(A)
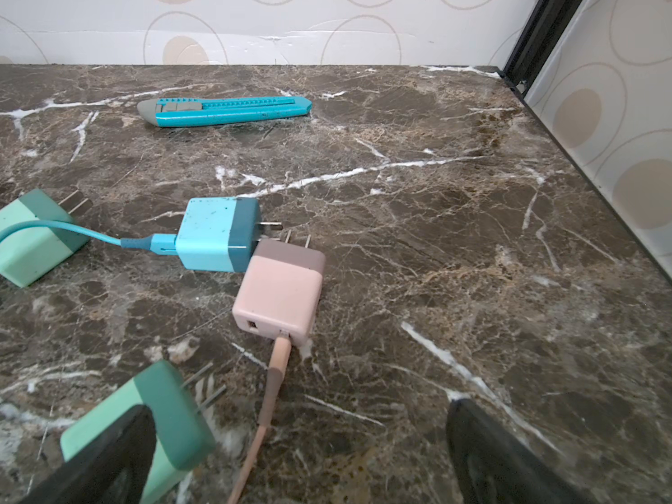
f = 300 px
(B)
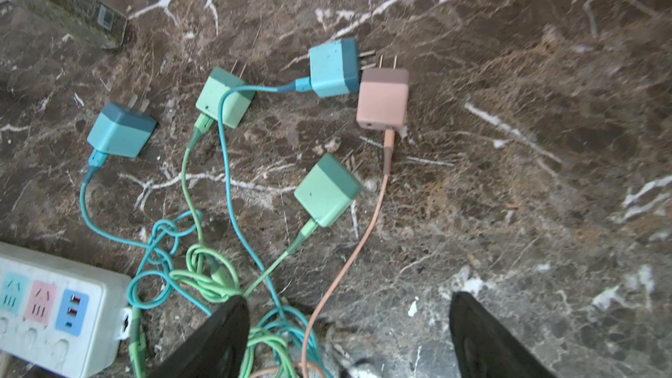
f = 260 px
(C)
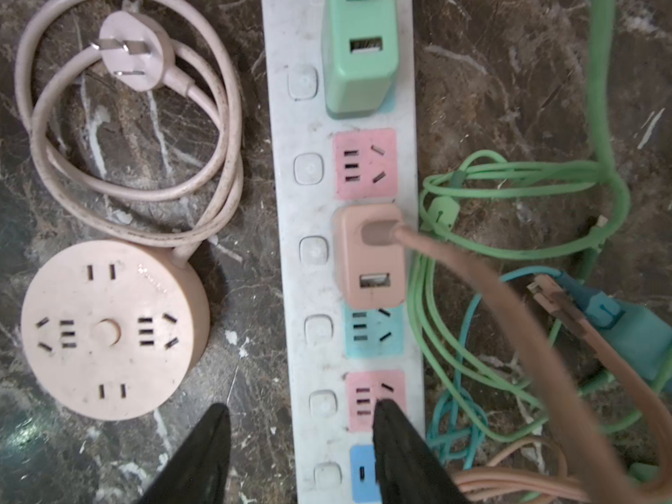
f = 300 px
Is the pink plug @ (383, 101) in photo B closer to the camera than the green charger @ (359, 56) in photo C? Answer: No.
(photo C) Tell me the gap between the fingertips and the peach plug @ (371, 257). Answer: 6.0 cm.
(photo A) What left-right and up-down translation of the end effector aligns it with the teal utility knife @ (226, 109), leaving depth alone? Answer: 6.6 cm to the left, 6.6 cm up.
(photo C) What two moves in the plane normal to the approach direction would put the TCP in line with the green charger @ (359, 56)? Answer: 2.4 cm to the right, 9.5 cm up.
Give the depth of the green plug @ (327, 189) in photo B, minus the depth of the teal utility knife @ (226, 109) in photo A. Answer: -6.3 cm.
